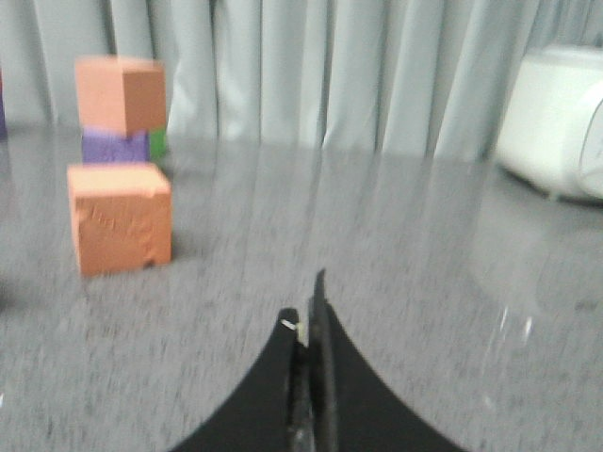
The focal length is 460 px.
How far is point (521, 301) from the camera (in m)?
0.355
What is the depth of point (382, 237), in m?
0.442
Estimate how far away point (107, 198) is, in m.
0.316
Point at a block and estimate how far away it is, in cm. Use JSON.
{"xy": [120, 202], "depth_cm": 32.1}
